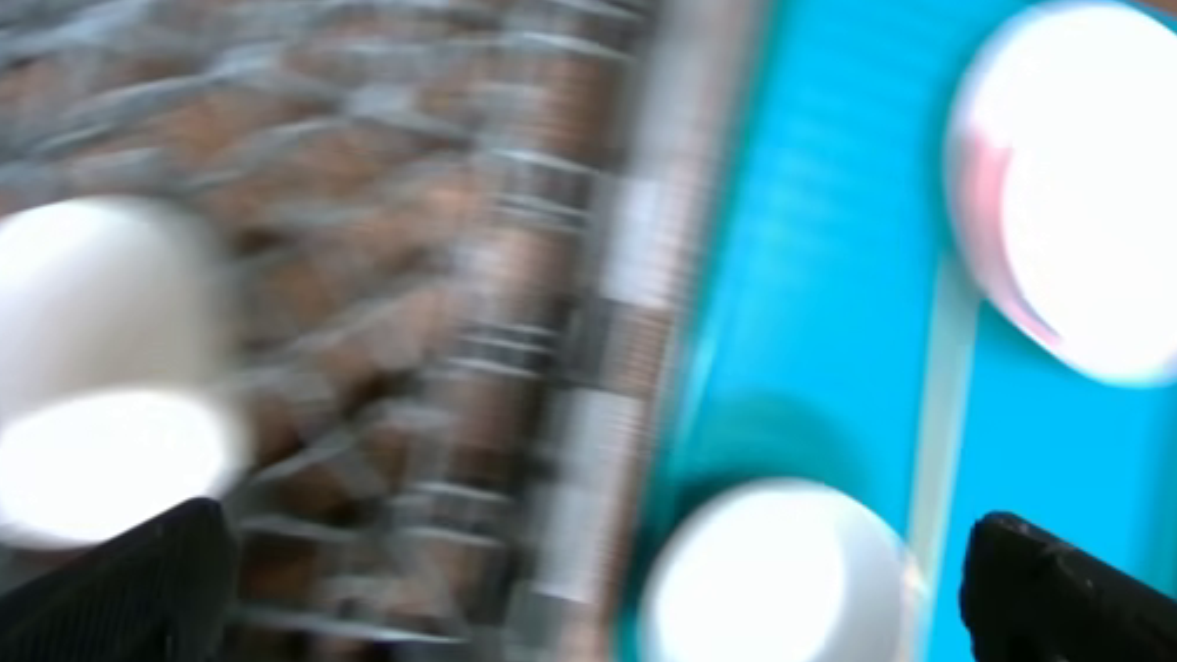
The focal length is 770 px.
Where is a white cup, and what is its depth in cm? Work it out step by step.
Position in the image: (774, 599)
Endpoints: (647, 585), (903, 585)
Apparent size = 903 - 647 = 256 px
Physical size: about 11.2 cm
Depth = focal length * physical size / apparent size = 770 * 11.2 / 256 = 33.7 cm
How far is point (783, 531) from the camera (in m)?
0.35
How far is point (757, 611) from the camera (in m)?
0.36
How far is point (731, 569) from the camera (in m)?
0.35
